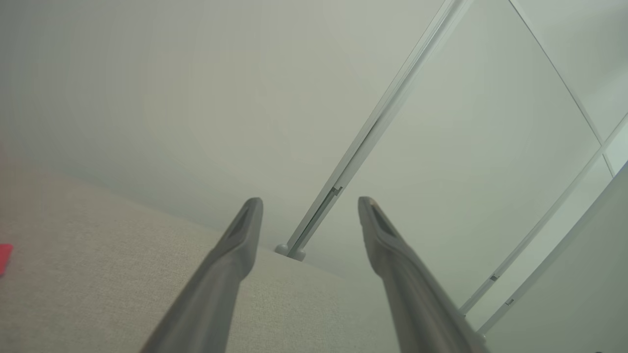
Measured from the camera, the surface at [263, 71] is 0.599 metres away.
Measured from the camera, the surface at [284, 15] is 0.563 metres away.
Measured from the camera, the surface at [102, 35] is 0.478 metres away.
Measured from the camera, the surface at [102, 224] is 0.306 metres away.
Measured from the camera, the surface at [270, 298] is 0.355 metres away.
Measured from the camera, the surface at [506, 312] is 1.172 metres away.
